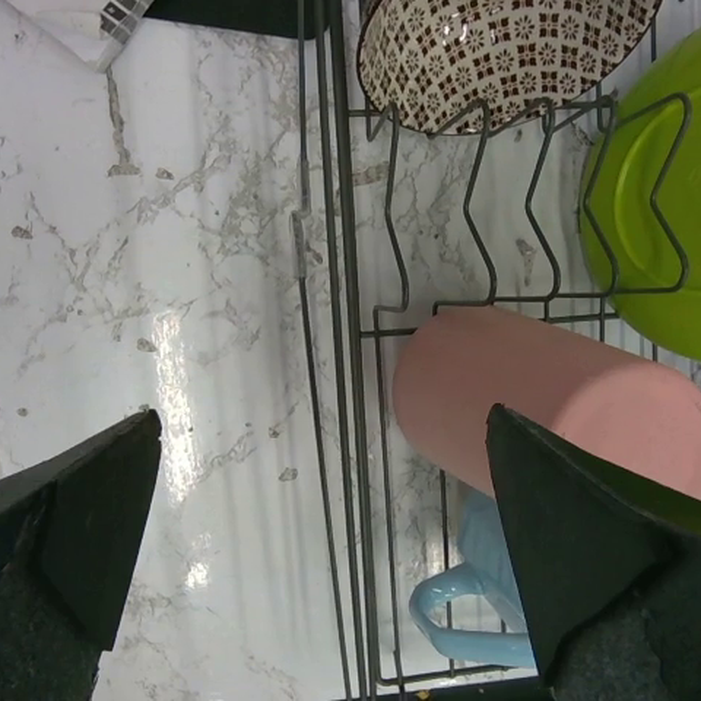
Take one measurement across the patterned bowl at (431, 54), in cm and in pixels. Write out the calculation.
Physical size ≈ 11.2 cm
Edge pixels: (358, 66), (615, 66)
Apparent size = 615 - 358 = 257 px
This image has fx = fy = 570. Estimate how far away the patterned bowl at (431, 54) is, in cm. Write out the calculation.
Distance = focal length · physical size / apparent size = 570 · 11.2 / 257 = 24.8 cm
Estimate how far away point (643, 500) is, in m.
0.086
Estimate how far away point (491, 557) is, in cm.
26.2
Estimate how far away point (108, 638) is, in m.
0.116
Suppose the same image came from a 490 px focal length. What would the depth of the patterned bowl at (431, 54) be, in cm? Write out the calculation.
Distance = focal length · physical size / apparent size = 490 · 11.2 / 257 = 21.4 cm
